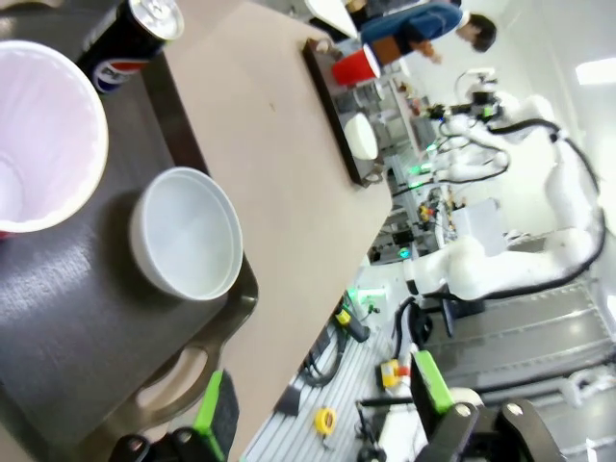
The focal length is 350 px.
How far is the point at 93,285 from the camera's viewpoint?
0.756 ft

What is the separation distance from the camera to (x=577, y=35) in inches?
88.16

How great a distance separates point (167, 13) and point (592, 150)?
4.05m

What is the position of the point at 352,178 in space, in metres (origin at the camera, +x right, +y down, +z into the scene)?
(0.106, -0.136, 0.810)

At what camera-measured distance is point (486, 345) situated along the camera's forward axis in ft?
10.33

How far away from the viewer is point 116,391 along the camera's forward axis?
0.22 metres

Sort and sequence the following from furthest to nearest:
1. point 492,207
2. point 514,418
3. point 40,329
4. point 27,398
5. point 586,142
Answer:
point 586,142 > point 492,207 > point 40,329 > point 27,398 > point 514,418

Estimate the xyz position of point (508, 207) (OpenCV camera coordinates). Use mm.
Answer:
(2512, -361, 3865)

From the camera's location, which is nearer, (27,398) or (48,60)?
(48,60)

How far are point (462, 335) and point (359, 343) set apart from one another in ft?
9.62

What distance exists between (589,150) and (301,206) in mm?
3836

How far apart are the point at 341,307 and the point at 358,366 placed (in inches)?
8.98

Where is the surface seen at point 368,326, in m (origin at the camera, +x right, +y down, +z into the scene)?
(0.180, 0.269, 1.005)

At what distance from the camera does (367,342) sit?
103.3cm

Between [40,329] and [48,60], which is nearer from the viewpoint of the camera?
[48,60]

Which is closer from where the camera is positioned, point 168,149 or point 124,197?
point 124,197

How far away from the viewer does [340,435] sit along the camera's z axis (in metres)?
0.78

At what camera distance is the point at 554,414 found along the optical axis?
206.7cm

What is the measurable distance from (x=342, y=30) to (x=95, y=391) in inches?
57.33

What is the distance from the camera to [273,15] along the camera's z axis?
644 mm

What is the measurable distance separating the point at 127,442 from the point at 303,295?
438 mm

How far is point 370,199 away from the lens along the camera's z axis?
0.90 m

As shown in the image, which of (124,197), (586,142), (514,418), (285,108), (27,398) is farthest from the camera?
(586,142)
